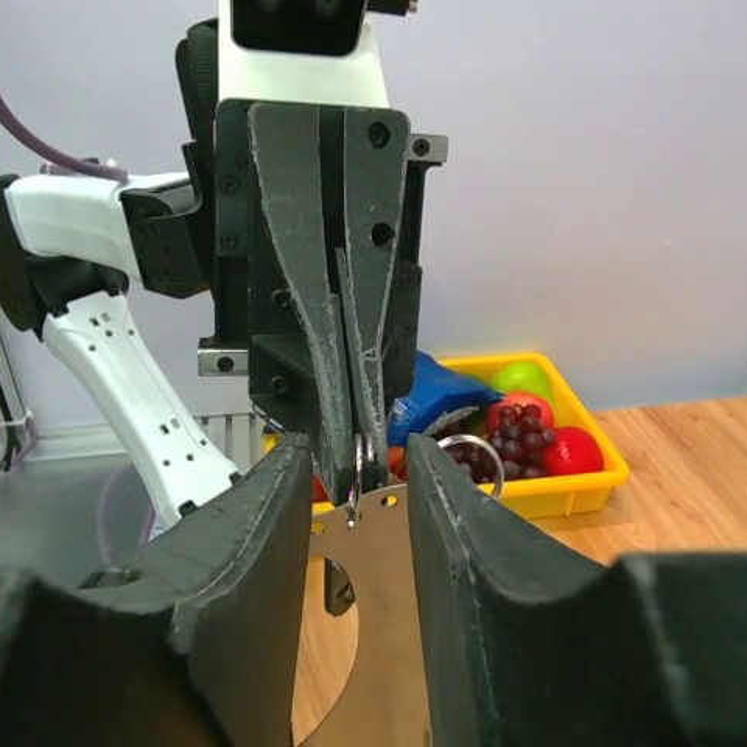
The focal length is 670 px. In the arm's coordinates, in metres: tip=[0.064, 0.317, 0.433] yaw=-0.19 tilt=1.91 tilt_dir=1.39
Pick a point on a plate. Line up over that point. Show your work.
Plate: at (389, 623)
Spot straight below the gripper: (338, 516)
Error right in the picture ≈ 0.013 m
Error up in the picture ≈ -0.011 m
Picture right, in the arm's axes = (cos(yaw), sin(yaw)) = (cos(-0.19), sin(-0.19)) = (0.982, -0.189)
Picture up, in the arm's axes = (-sin(yaw), cos(yaw)) = (0.189, 0.982)
Move = error right · picture right + error up · picture up = 0.013 · (0.982, -0.189) + (-0.011) · (0.189, 0.982) = (0.011, -0.013) m
Target = tip + move = (0.064, 0.317) + (0.011, -0.013) = (0.075, 0.304) m
Distance to move = √(0.011² + (-0.013)²) = 0.017 m
Lined up already (within 0.02 m)? 0.017 < 0.02, so yes
